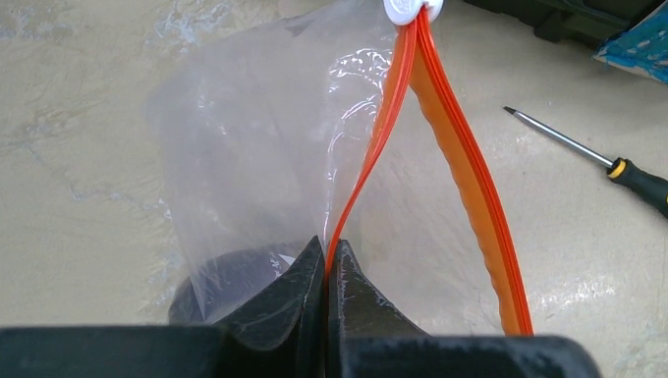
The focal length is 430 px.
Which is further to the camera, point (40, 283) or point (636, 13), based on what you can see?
point (40, 283)

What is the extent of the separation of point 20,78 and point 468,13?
39.2 centimetres

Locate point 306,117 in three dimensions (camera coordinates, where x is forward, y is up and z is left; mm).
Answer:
(341, 58, 22)

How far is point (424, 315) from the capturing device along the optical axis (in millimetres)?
350

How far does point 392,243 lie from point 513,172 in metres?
0.12

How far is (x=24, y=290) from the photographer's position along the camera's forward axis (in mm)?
372

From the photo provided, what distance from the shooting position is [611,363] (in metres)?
0.34

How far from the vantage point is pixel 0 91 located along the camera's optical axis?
377 mm

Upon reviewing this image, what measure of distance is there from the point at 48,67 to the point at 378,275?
1.107ft

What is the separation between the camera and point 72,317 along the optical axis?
36.9 centimetres

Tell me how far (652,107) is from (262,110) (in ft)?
1.07

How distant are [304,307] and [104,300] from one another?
1.132ft

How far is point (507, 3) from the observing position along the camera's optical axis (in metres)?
0.32

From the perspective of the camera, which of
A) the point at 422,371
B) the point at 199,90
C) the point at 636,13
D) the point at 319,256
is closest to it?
the point at 422,371

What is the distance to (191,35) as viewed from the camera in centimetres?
36.6

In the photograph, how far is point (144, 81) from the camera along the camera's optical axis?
0.37 meters

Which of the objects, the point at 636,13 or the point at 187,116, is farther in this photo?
the point at 187,116

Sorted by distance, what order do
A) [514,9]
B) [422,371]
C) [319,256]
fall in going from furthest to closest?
1. [514,9]
2. [319,256]
3. [422,371]

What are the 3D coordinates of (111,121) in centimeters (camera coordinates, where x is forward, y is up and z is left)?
(36.9, 5.9, 19.1)

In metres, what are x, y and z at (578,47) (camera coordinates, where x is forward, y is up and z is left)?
(0.342, 0.119, -0.206)

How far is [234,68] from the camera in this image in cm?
35.8

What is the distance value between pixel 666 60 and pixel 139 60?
1.295ft

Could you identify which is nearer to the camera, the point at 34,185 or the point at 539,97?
the point at 539,97
